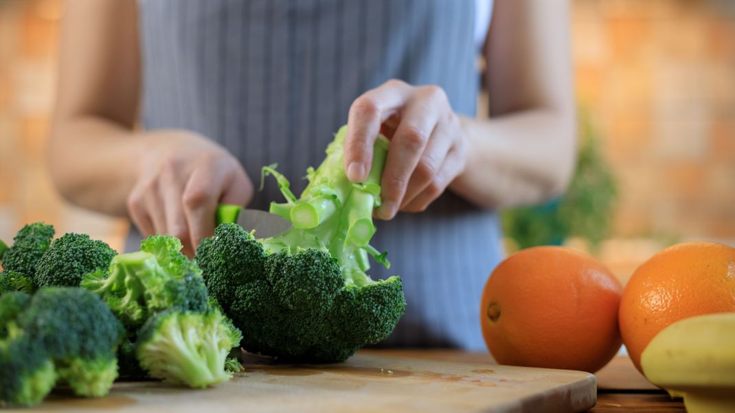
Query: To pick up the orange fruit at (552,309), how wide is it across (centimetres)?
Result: It's about 8.0 centimetres across.
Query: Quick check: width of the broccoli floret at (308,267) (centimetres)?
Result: Around 13.0 centimetres across.
